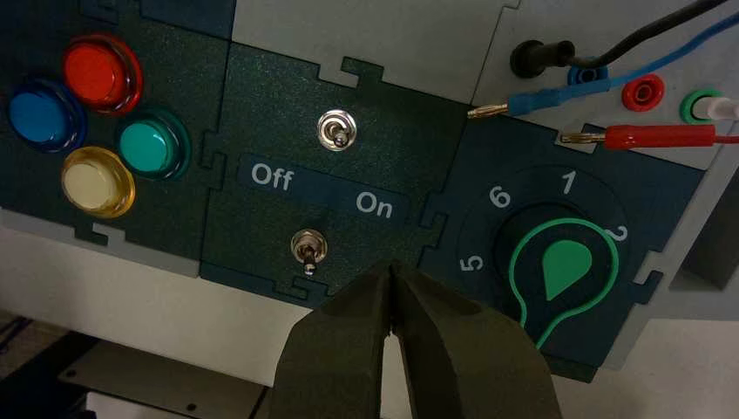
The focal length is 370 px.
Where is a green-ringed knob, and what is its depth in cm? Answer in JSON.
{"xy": [564, 266], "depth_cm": 14.1}
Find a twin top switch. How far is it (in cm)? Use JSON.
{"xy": [335, 132], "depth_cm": 15.3}
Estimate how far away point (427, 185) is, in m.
0.157
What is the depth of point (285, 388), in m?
0.069
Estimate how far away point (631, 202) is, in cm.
15.3
